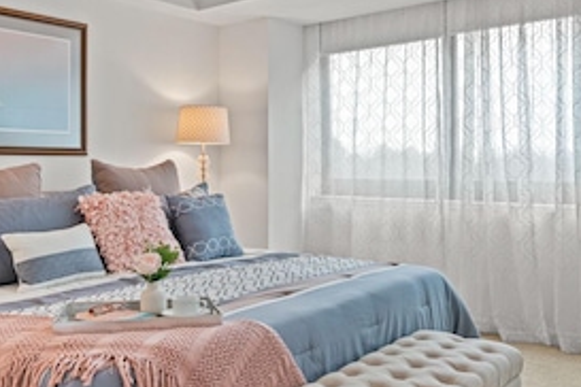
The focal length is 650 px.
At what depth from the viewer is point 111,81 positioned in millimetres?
4430

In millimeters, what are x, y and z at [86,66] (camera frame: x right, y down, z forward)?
(-1357, -842, 4235)

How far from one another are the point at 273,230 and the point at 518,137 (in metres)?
1.91

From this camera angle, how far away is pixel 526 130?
4.29m

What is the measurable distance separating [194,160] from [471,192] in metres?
2.08

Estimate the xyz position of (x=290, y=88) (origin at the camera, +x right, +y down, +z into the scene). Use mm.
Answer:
(-7, -855, 5222)

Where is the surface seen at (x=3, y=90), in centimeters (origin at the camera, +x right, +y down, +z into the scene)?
(-170, -61, 377)

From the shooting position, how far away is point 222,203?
384 cm

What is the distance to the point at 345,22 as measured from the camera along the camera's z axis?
5134 mm

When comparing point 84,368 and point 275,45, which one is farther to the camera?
point 275,45

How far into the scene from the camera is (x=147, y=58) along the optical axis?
4.66m

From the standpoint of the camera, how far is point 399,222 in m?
4.93

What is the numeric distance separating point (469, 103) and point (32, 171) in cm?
289

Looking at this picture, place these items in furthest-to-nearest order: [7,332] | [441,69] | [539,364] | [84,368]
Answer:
1. [441,69]
2. [539,364]
3. [7,332]
4. [84,368]

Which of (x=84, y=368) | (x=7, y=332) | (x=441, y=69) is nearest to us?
(x=84, y=368)

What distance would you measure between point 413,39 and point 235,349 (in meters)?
3.40

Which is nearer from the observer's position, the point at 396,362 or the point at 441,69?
the point at 396,362

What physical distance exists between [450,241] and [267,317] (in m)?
2.72

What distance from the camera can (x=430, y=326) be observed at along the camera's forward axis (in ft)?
9.70

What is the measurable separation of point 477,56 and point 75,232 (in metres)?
2.93

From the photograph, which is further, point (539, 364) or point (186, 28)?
point (186, 28)

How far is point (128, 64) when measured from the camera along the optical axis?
4.53 metres

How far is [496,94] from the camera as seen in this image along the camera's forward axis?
4422 mm
